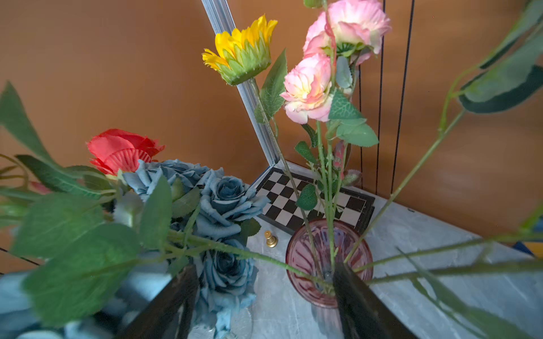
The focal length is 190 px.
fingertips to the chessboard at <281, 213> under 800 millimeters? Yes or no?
Yes.

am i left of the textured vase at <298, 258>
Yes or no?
Yes.

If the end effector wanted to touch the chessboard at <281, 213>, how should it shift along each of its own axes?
Right 40 millimeters, then down 247 millimeters, then forward 339 millimeters.

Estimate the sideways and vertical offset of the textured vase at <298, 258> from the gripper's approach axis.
Right 42 millimeters, then down 123 millimeters.

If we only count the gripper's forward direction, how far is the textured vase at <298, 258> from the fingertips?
About 109 millimeters.

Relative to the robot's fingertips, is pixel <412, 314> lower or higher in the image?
Lower.

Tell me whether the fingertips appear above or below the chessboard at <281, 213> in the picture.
Below.

